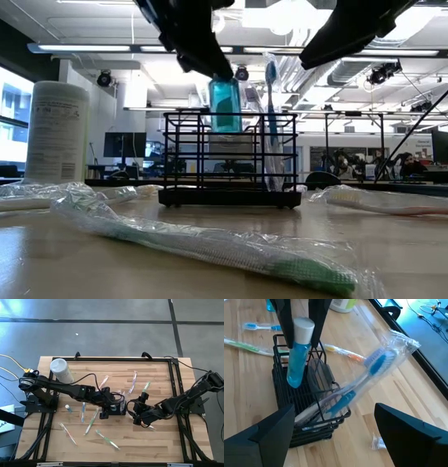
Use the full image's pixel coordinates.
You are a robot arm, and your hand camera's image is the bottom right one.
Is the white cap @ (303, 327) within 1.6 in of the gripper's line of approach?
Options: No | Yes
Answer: No
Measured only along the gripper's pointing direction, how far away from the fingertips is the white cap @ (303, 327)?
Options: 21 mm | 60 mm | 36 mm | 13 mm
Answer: 60 mm
